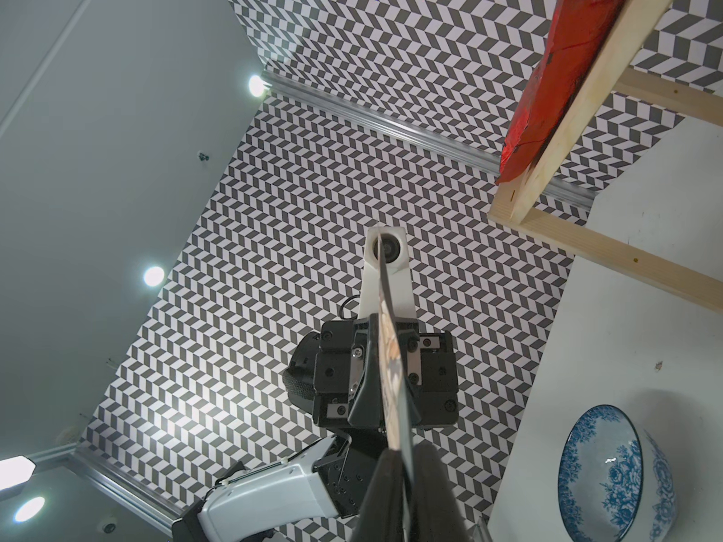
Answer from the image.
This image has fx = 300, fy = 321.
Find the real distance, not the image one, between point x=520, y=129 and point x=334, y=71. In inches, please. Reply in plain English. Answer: distance from point x=520, y=129 to point x=334, y=71 is roughly 28.4 inches
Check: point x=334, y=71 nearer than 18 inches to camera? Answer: no
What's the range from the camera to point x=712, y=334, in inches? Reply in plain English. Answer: Along the camera's viewing axis, point x=712, y=334 is 9.2 inches out.
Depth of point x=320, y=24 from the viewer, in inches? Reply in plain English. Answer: Along the camera's viewing axis, point x=320, y=24 is 26.4 inches out.
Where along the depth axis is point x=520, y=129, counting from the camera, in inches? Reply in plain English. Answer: The z-distance from the camera to point x=520, y=129 is 7.7 inches.
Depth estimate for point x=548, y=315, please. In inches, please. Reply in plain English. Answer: Measured from the camera, point x=548, y=315 is 25.4 inches away.
